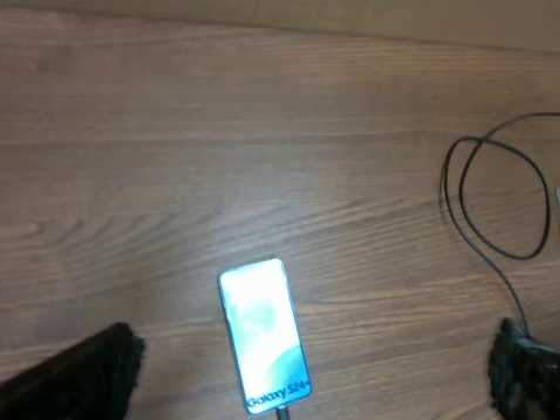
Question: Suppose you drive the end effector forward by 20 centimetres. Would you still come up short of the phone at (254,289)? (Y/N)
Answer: Y

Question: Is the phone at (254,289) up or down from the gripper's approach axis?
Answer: down

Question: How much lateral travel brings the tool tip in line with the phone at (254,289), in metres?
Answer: left by 0.074 metres

